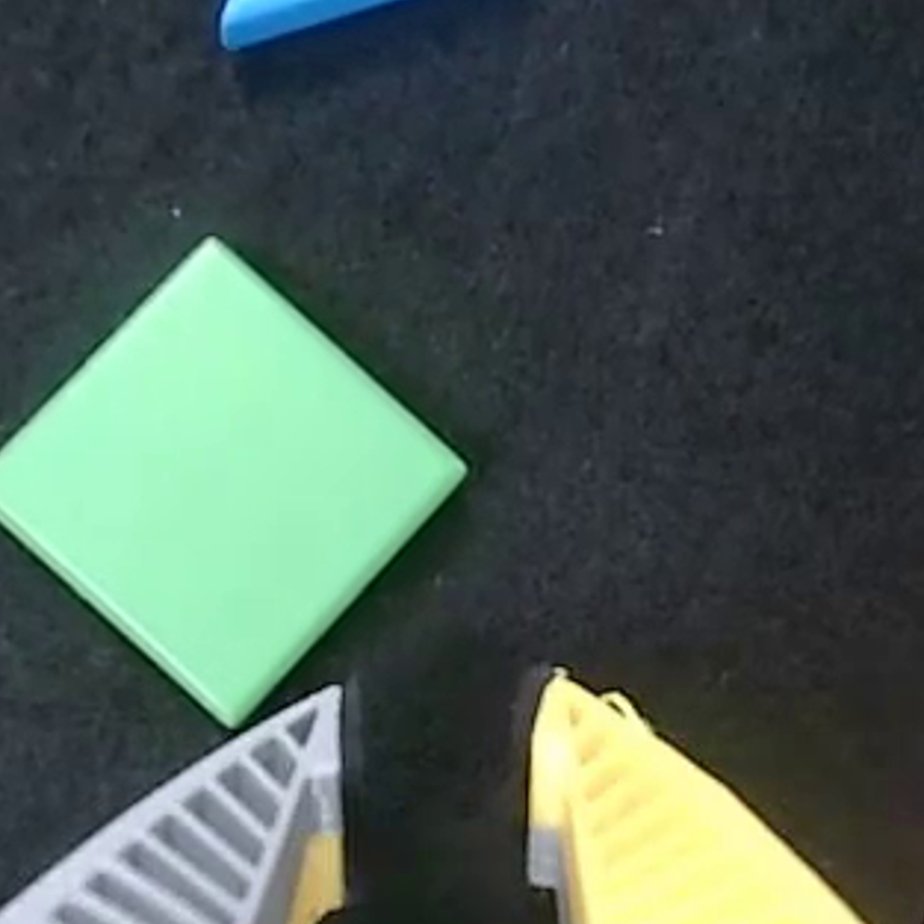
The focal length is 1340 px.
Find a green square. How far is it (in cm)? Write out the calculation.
Pixel: (216, 482)
Edge pixels: (89, 362), (350, 600)
Apparent size = √((350 - 89)² + (600 - 362)²) = 353 px
Physical size ≈ 3.4 cm
Depth = focal length · physical size / apparent size = 1340 · 3.4 / 353 = 12.9 cm
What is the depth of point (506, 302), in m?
0.145
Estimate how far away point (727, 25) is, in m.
0.150
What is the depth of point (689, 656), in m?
0.145
